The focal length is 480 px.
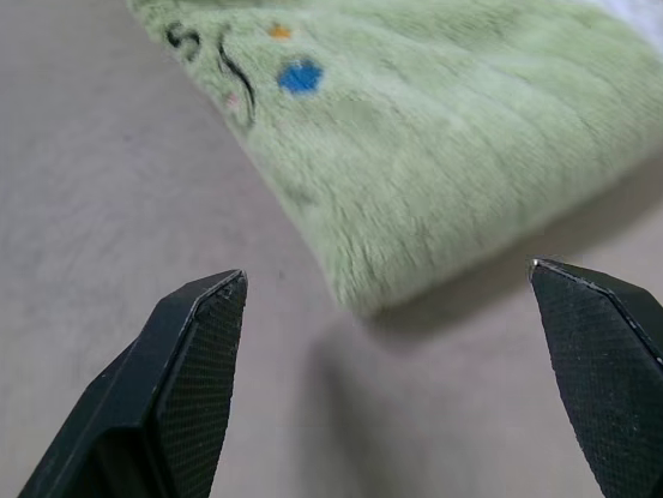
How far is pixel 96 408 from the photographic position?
6.0 cm

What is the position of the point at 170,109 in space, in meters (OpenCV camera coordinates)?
(-0.060, -0.052, 0.179)

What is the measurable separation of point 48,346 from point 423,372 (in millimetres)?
106

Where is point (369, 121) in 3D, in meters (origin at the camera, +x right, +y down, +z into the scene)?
(0.010, -0.033, 0.124)

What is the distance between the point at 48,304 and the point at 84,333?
1.7 centimetres

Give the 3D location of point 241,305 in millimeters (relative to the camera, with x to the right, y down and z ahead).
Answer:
(-19, 12, 99)

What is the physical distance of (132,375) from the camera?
64 millimetres

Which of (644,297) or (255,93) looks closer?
(644,297)

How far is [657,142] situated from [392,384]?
0.324ft

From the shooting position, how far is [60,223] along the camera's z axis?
0.521ft

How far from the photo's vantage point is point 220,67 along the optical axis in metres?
0.14

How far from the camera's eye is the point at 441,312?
0.422 feet

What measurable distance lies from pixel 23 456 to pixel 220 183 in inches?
3.70

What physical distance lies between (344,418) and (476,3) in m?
0.14

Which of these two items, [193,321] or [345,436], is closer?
[193,321]

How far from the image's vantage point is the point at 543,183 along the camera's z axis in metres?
0.12

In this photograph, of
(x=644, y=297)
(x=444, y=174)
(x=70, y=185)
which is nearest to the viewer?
(x=644, y=297)

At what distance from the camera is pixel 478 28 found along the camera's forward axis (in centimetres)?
14.6

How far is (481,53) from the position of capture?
140 millimetres

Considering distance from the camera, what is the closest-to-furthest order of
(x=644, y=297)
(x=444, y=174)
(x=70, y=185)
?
(x=644, y=297), (x=444, y=174), (x=70, y=185)

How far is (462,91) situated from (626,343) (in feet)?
0.28

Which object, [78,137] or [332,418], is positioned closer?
[332,418]

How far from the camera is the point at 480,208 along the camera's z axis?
11.3cm
